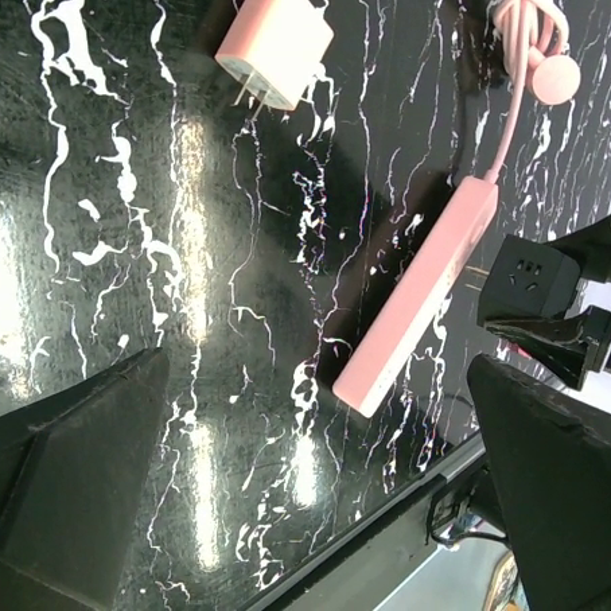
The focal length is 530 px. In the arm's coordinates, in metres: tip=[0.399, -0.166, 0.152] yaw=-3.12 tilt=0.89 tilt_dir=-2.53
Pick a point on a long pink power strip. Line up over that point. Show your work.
Long pink power strip: pixel (529, 22)
Going straight down, the gripper lands at: (104, 247)
Gap right in the image: about 0.308 m
Gap up in the image: about 0.106 m
Image right, in the arm's axes = (cos(yaw), sin(yaw)) = (cos(-3.12), sin(-3.12)) = (-1.000, -0.022)
Image up, in the arm's axes = (-sin(yaw), cos(yaw)) = (0.022, -1.000)
Move = gap right * image right + gap up * image up = 0.308 * (-1.000, -0.022) + 0.106 * (0.022, -1.000) = (-0.306, -0.113) m
Target = tip + move = (0.399, -0.166) + (-0.306, -0.113) = (0.093, -0.279) m
Length of the move = sqrt((-0.306)^2 + (-0.113)^2) = 0.326 m
Lined up before the move (within 0.02 m)? 0.326 >= 0.02, so no
